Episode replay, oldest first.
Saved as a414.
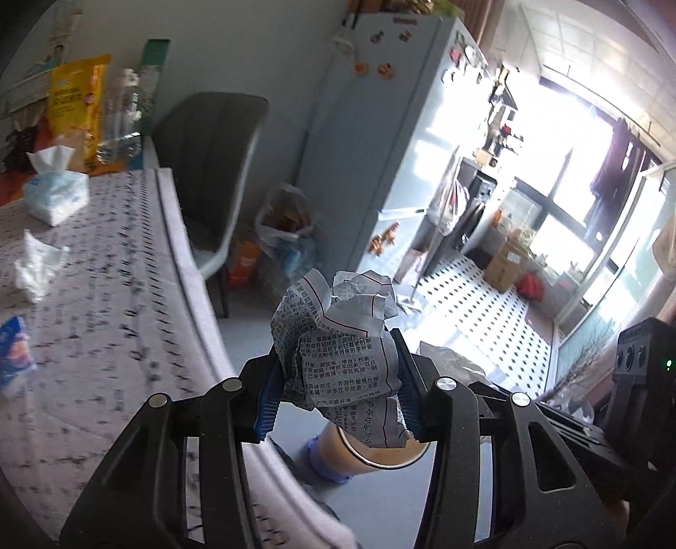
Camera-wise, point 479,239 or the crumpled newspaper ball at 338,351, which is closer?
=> crumpled newspaper ball at 338,351
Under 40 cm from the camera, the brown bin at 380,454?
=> no
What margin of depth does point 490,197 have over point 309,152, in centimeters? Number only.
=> 57.4
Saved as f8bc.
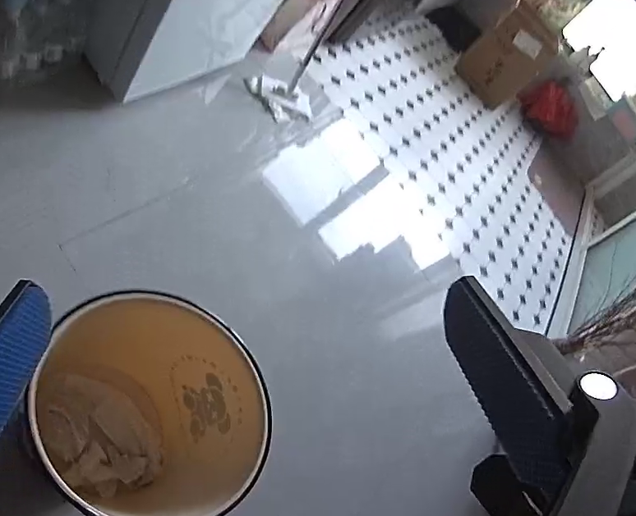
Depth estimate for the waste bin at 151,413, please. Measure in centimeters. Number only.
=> 64.1
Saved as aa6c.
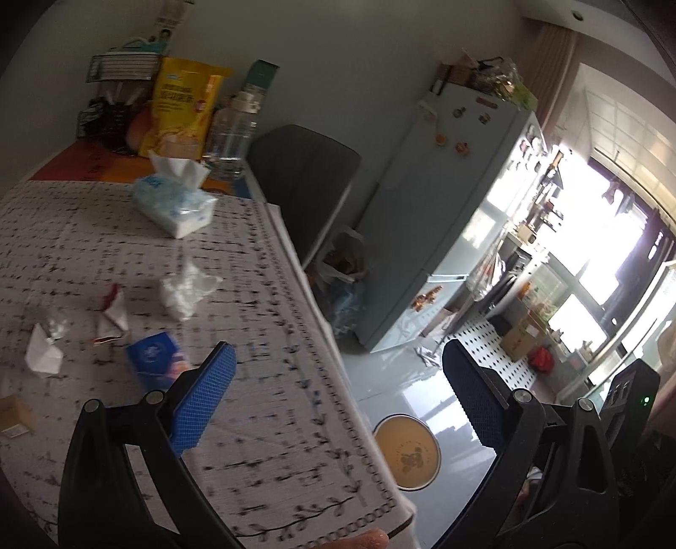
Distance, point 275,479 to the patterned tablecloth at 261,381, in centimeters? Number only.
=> 10.8
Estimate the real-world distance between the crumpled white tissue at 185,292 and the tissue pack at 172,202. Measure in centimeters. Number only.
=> 17.4
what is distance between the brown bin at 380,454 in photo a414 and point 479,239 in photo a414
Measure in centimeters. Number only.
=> 244.6
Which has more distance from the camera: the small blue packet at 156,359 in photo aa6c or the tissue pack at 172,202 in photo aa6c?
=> tissue pack
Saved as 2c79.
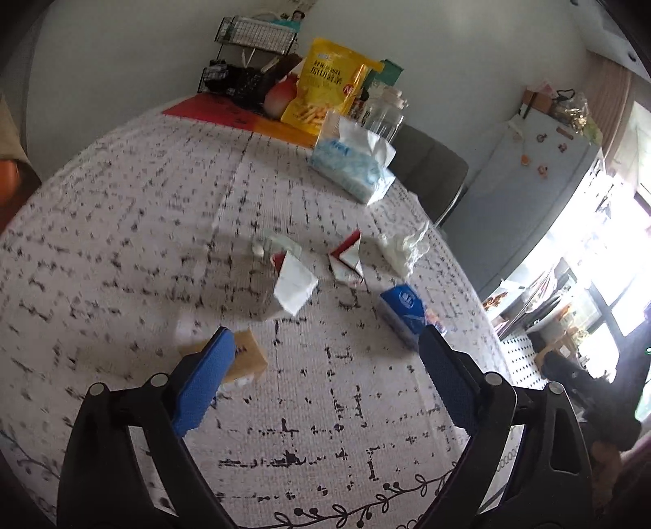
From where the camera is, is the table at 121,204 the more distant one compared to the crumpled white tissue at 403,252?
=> no
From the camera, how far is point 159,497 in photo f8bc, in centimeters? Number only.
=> 52.9
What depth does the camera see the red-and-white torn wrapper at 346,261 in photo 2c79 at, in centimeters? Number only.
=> 26.6
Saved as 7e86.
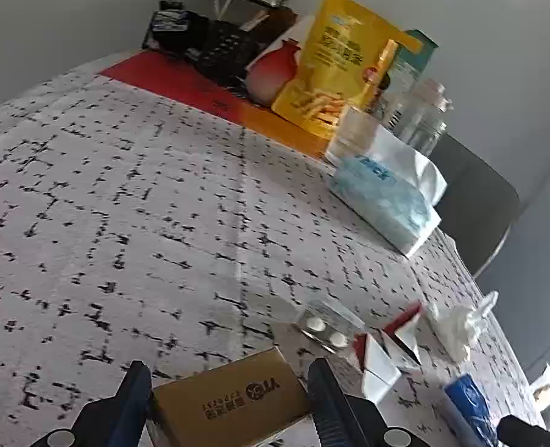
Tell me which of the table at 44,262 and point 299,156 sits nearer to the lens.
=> table at 44,262
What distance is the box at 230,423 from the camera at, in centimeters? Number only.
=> 9.0
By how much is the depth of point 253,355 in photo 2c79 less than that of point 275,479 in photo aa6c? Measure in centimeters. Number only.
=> 4.2
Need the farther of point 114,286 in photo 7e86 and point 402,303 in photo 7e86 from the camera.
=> point 402,303 in photo 7e86
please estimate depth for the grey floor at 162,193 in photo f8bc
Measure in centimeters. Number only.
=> 102.0
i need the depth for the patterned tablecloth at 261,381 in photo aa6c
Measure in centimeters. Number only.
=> 25.0
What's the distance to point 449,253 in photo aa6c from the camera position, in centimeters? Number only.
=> 102.4
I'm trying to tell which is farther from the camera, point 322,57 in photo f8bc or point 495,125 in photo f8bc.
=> point 495,125 in photo f8bc
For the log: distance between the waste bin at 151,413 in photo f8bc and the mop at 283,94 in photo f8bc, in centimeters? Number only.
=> 99.5
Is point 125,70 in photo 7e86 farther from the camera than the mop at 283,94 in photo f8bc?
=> no
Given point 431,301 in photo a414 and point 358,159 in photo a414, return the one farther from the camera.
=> point 431,301 in photo a414
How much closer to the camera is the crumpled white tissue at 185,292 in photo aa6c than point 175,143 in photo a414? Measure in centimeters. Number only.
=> 45.8
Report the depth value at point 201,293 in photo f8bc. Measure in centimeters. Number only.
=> 99.0
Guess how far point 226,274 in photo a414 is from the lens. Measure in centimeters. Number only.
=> 117.4
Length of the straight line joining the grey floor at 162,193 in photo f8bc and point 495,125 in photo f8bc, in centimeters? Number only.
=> 169.4
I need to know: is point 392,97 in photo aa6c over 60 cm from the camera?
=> yes
